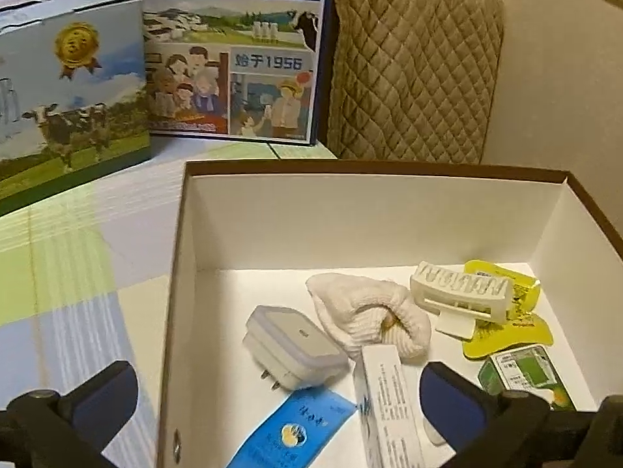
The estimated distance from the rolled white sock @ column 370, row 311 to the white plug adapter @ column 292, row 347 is 7 centimeters.
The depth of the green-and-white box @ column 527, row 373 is 33 centimeters.
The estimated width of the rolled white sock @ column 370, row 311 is 5 centimeters.
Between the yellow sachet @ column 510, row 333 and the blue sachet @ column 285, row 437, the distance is 20 centimeters.
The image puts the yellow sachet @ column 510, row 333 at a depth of 37 centimeters.
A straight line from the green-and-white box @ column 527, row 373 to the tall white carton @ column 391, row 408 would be 12 centimeters long.
